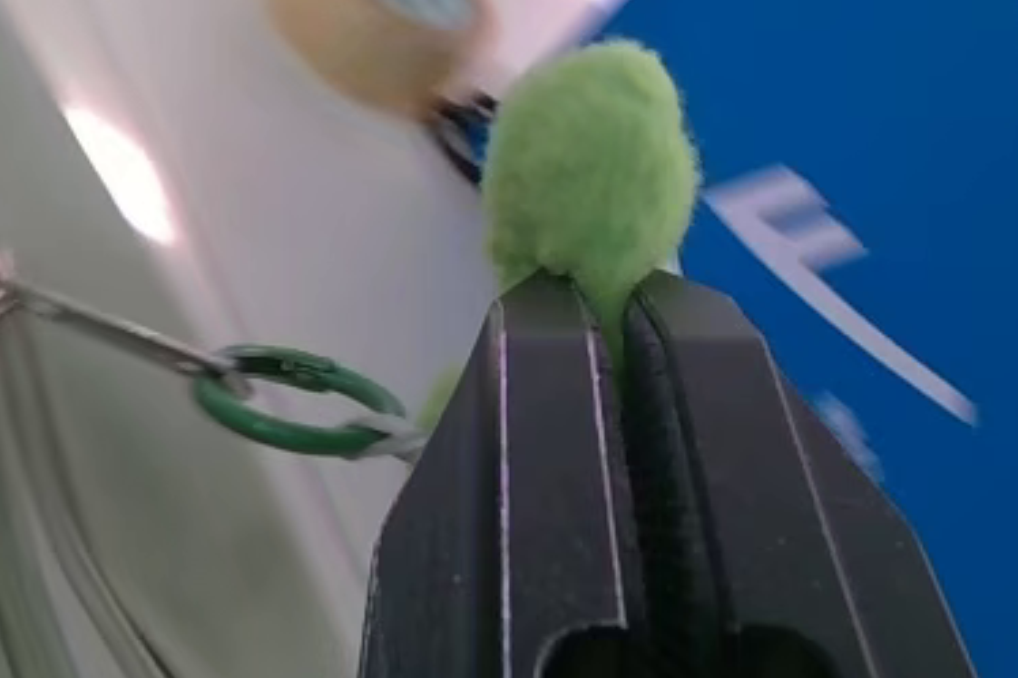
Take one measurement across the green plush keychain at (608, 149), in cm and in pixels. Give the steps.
Actual span ≈ 2.2 cm
Opposite edges: (531, 279), (660, 64)
Span in the image = √((660 - 531)² + (279 - 64)²) = 251 px
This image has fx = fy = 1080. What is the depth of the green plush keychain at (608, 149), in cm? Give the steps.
Depth = focal length × actual span / span in the image = 1080 × 2.2 / 251 = 9.5 cm
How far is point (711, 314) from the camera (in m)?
0.084
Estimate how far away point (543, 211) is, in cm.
9.4
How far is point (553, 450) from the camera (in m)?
0.066
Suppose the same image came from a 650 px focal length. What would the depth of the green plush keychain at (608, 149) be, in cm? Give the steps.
Depth = focal length × actual span / span in the image = 650 × 2.2 / 251 = 5.7 cm
